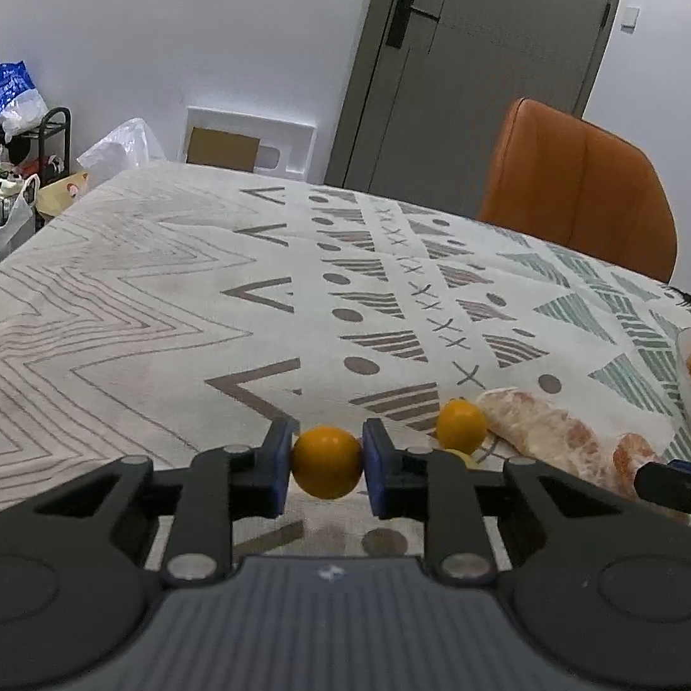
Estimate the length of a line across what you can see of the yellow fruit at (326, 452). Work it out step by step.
Physical size ≈ 2.1 cm
Edge pixels: (326, 426), (326, 499)
Size in pixels = 499 - 426 = 73 px
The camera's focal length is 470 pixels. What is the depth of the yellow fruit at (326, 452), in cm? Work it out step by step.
Depth = focal length × physical size / size in pixels = 470 × 2.1 / 73 = 13.5 cm
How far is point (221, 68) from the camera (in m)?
1.412
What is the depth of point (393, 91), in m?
1.481
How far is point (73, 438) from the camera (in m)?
0.163
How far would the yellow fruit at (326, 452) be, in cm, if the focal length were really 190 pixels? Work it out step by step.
Depth = focal length × physical size / size in pixels = 190 × 2.1 / 73 = 5.5 cm
